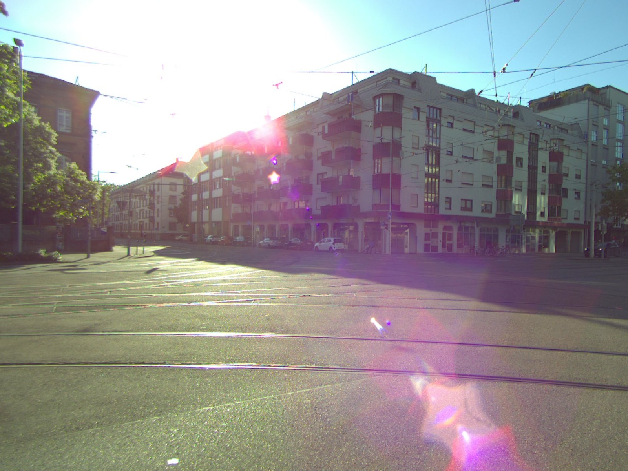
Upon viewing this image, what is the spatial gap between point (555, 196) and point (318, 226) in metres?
31.2

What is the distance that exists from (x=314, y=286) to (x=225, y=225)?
58435 mm

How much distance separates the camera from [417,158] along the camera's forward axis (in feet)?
125

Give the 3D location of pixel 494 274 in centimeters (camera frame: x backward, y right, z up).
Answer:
(-1536, 731, -152)

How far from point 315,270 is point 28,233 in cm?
2148

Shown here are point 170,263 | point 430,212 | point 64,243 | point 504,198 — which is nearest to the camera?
point 170,263

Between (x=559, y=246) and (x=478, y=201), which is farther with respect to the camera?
(x=559, y=246)

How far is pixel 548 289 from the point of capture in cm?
1114

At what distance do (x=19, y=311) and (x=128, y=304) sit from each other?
5.79ft

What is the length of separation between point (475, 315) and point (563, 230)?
179ft

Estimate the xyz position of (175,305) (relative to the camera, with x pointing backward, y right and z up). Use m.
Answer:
(-8.09, -2.86, -1.39)

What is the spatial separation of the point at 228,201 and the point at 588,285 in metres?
57.3

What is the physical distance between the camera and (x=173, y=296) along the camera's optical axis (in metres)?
8.97

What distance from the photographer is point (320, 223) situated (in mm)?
50626

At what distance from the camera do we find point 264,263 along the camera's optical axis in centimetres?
1856

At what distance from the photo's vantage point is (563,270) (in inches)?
697

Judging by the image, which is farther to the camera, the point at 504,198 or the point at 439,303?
the point at 504,198

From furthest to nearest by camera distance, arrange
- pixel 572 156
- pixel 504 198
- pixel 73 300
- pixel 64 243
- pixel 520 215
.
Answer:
pixel 572 156, pixel 504 198, pixel 520 215, pixel 64 243, pixel 73 300

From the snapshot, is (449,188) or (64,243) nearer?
(64,243)

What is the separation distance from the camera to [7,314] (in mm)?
7045

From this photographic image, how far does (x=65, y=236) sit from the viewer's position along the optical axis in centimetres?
2845

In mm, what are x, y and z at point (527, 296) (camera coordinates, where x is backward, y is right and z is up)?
(-9908, 5599, -1528)

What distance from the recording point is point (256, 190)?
52.9 metres
